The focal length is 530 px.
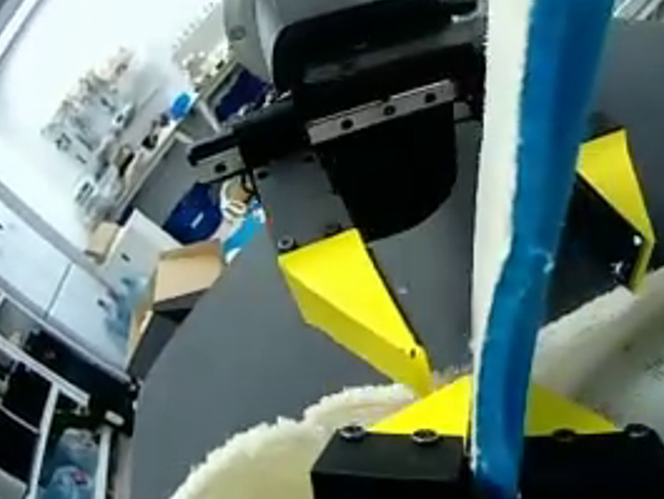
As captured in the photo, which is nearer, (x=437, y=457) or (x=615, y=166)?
(x=437, y=457)

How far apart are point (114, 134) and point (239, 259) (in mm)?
4571

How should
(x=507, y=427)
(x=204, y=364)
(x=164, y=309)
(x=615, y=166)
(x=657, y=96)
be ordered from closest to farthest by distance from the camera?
(x=507, y=427) → (x=615, y=166) → (x=657, y=96) → (x=204, y=364) → (x=164, y=309)

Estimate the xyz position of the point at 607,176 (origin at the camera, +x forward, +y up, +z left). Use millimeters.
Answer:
(139, 21, -80)

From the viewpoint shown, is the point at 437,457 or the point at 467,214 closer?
the point at 437,457

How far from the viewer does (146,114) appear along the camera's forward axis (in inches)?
181.78

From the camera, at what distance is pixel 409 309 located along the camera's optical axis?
1.067ft

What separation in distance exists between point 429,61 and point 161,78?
485.2cm

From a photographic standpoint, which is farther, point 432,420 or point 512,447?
point 432,420

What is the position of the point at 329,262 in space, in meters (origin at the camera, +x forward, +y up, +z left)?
(0.145, -0.003, 0.001)

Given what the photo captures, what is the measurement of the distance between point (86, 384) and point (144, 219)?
4.118 ft

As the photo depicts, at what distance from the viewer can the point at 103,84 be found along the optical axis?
4.456 m

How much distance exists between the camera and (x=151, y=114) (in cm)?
461.6

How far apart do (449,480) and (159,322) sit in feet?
4.403

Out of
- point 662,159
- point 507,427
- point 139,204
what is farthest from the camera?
point 139,204

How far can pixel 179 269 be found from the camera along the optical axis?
1.495m

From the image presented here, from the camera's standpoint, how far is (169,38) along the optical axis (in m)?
4.378

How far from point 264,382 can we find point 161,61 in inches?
183.03

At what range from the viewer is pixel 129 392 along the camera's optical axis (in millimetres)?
3638

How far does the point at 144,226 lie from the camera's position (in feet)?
12.015

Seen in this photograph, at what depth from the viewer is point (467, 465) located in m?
0.087

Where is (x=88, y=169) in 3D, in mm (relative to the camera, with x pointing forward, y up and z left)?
(4721, 673, 2402)

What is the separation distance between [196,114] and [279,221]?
14.629 feet
